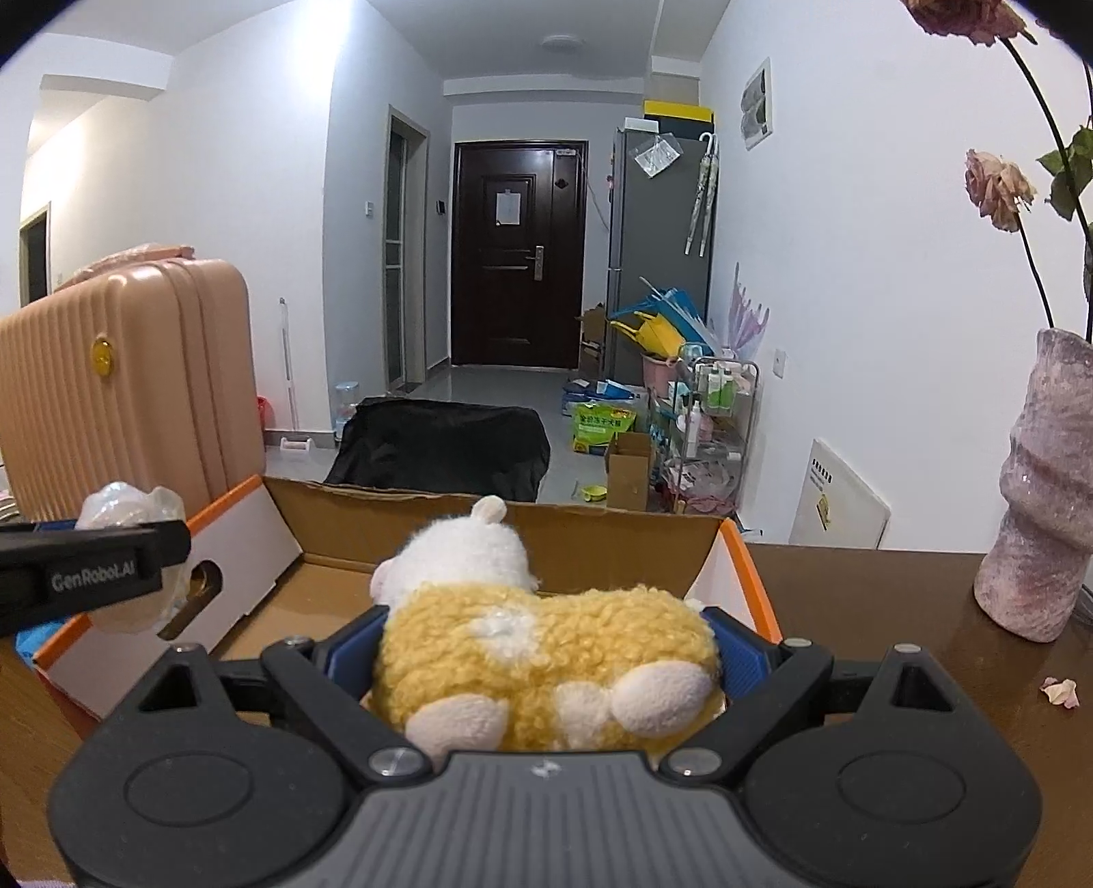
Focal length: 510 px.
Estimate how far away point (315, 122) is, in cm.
185.1
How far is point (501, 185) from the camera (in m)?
3.870
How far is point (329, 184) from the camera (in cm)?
206.9
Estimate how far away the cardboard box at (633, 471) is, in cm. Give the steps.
Actual size ≈ 17.1 cm
Opposite edges: (606, 468), (650, 473)
Size in pixels = √((650 − 606)² + (473 − 468)²) = 44 px
Depth = focal length × actual size ÷ size in pixels = 510 × 17.1 ÷ 44 = 198.2 cm
